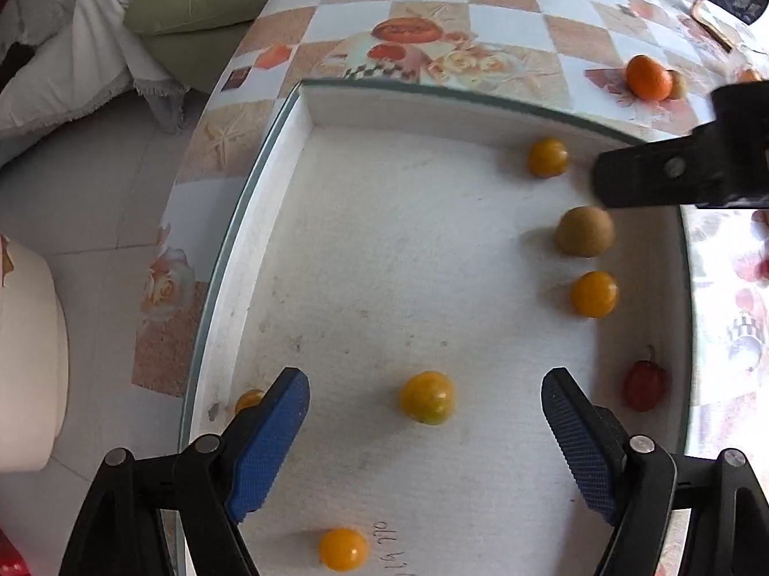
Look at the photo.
Carrying the brown kiwi at (584, 230) to the yellow tomato at (428, 397) means a horizontal move to the left in the frame.
To place the red fruit at (644, 386) at the yellow tomato at (428, 397), the robot would have to move it horizontally to the left in the image.
To place the white tray at (262, 207) at the brown kiwi at (584, 230), the robot would have to move it horizontally to the right in the image.
